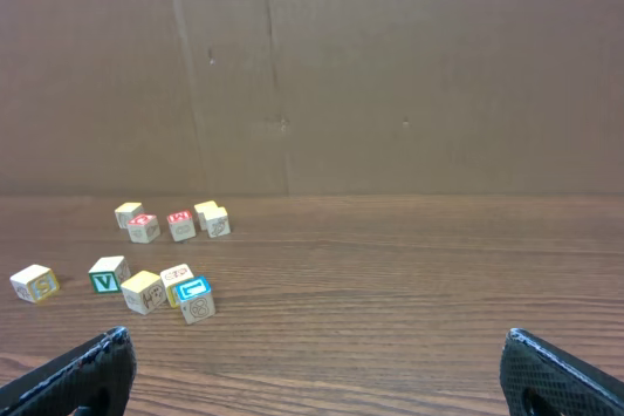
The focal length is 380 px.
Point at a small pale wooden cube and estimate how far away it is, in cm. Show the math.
Position in the image: (33, 281)
Edges: (27, 267), (42, 298)
Size in pixels = sqrt((42 - 27)**2 + (298 - 267)**2) = 34 px
True size ~ 4.0 cm
Depth = focal length * true size / size in pixels = 380 * 4.0 / 34 = 44.7 cm
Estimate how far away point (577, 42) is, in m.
0.486
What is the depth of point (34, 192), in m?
0.760
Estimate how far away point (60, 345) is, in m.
0.364
